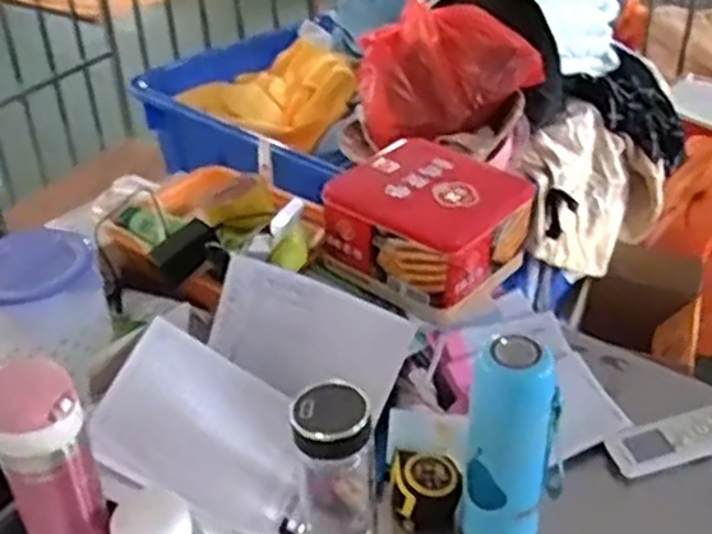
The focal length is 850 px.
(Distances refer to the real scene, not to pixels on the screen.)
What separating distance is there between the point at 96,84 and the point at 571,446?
2.331m

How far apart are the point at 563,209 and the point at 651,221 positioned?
29.2 centimetres

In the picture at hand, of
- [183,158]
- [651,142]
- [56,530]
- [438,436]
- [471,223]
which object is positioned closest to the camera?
[56,530]

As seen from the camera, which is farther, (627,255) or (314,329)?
(627,255)

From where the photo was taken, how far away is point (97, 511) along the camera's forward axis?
2.349 ft

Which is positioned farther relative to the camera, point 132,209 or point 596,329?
point 596,329

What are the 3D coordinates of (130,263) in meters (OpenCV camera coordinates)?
(-0.283, -0.005, 1.083)

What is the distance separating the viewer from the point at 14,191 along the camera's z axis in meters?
2.490

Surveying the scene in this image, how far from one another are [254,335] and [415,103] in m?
0.522

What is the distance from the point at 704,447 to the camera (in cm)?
83.6

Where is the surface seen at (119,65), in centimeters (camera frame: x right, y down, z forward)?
(-77.0, -65.6, 280.8)

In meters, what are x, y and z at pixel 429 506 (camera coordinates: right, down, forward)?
(0.068, 0.222, 0.783)

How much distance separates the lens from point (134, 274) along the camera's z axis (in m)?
1.096

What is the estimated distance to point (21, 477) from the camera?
657 mm

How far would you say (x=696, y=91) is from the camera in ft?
7.763

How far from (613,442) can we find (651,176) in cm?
84.1

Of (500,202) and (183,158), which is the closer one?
(500,202)

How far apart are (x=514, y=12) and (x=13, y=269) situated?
2.957 feet

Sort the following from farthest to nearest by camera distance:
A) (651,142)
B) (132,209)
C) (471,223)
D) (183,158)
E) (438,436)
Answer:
(183,158)
(651,142)
(132,209)
(471,223)
(438,436)

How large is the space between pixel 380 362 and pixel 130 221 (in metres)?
0.401

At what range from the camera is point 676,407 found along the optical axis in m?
0.925

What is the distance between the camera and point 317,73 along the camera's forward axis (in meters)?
1.651

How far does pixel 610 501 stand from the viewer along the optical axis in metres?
0.811
